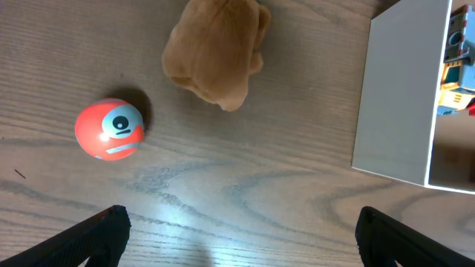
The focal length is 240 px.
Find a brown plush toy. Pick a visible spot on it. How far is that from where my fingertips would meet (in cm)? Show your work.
Where the fingertips would meet: at (238, 219), depth ≈ 9.5 cm
Brown plush toy: at (211, 58), depth ≈ 20.0 cm
Ahead = object depth - fingertip depth = 20.0 - 9.5 = 10.5 cm
Right of the fingertips ≈ -2.3 cm
Down from the fingertips ≈ -9.7 cm
Total distance = sqrt(ahead^2 + right^2 + down^2) = sqrt(10.5^2 + (-2.3)^2 + (-9.7)^2) = 14.5 cm
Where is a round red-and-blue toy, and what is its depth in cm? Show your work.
Location: (109, 122)
Edges: (98, 101), (121, 158)
Apparent span = sqrt((121 - 98)^2 + (158 - 101)^2) = 61 px
True span ≈ 5.6 cm
Depth = focal length * true span / apparent span = 240 * 5.6 / 61 = 22.0 cm
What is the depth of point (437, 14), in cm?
19.9
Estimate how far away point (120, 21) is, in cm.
25.9
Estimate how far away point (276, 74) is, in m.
0.283
